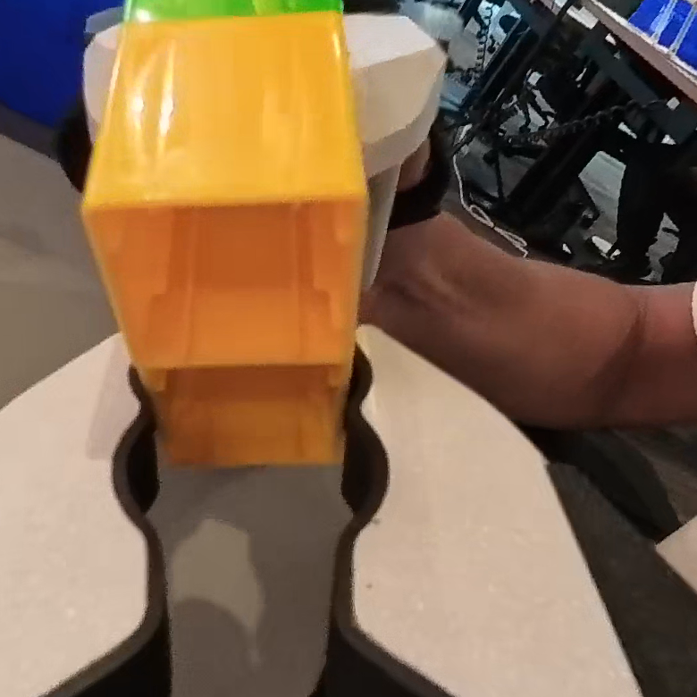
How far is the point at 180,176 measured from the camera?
8.2 centimetres

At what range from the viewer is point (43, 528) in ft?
0.255

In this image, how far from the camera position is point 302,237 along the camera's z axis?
0.284 ft

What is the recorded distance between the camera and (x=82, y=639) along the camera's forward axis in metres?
0.066

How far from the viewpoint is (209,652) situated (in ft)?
0.704

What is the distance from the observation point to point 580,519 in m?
0.088

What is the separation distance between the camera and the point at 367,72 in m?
0.139
